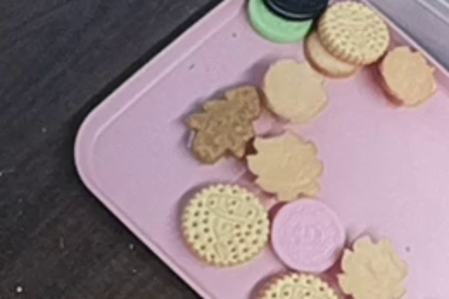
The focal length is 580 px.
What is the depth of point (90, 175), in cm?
31.5
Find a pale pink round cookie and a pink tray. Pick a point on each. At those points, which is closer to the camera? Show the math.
Pale pink round cookie: pixel (306, 232), depth: about 33.2 cm
Pink tray: pixel (436, 178), depth: about 36.9 cm
Depths: 33.2 < 36.9
Closer: pale pink round cookie
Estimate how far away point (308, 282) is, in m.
0.320
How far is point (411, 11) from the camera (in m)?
0.367
